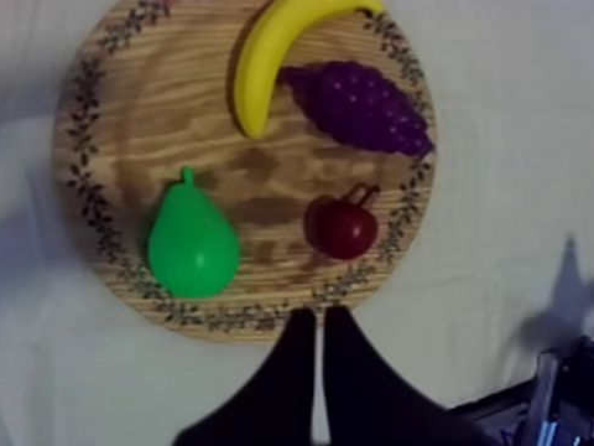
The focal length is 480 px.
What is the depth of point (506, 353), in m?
0.541
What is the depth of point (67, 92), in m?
0.331
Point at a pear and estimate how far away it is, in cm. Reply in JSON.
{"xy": [192, 242], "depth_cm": 33.6}
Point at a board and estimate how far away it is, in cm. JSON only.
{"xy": [168, 110], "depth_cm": 36.6}
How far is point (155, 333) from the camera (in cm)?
38.9
